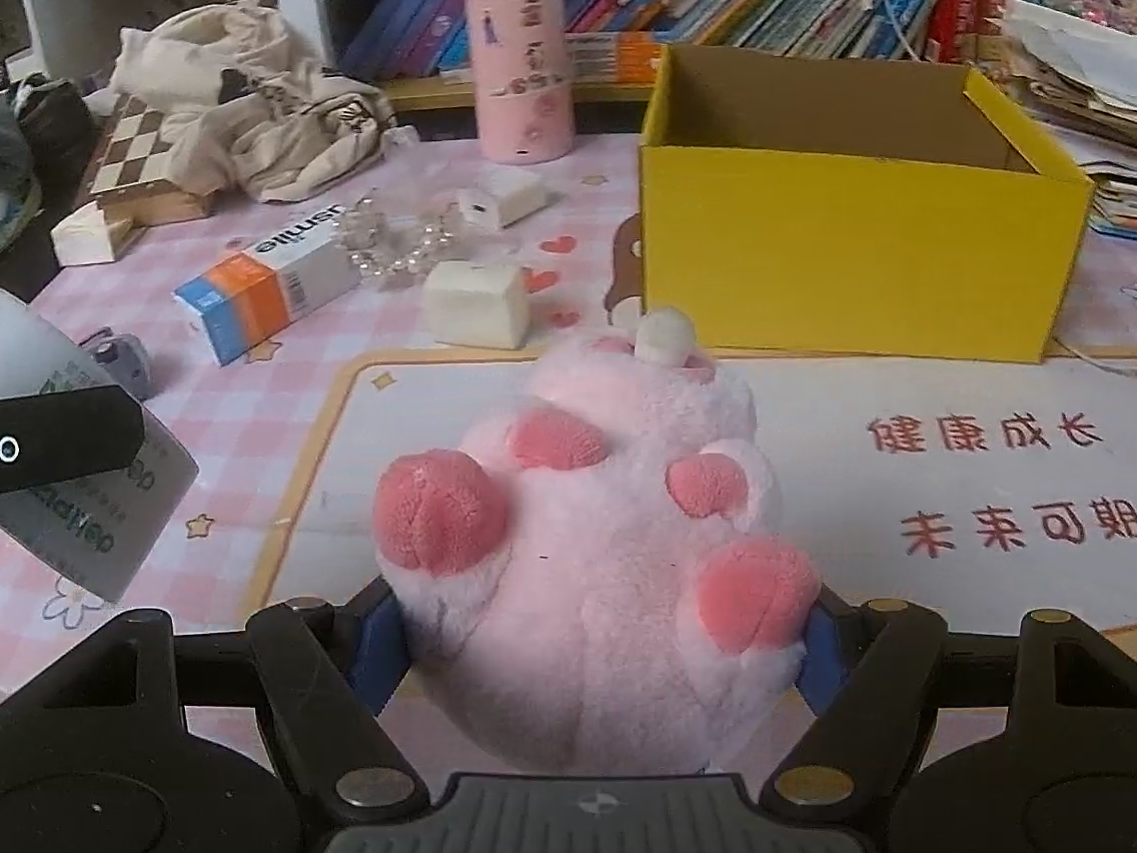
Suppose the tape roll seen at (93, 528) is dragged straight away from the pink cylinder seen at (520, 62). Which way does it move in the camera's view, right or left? left
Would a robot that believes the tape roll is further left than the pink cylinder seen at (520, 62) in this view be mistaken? no
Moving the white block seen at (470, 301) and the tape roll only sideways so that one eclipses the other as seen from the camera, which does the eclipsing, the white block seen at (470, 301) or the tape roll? the tape roll
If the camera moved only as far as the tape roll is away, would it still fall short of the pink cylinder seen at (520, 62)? yes
